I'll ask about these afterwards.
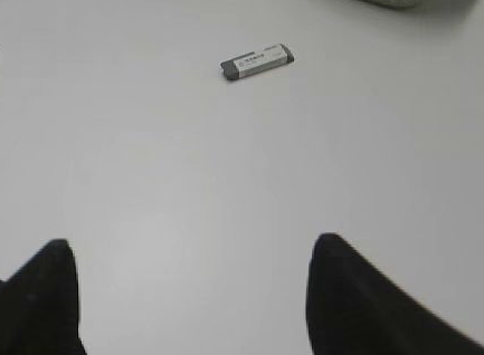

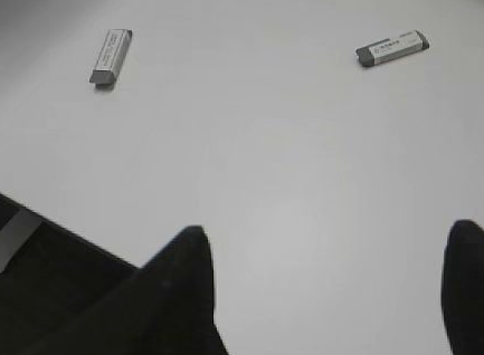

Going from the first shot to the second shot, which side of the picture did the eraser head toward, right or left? Right.
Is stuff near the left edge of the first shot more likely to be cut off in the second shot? No.
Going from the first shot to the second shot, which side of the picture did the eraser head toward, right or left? Right.
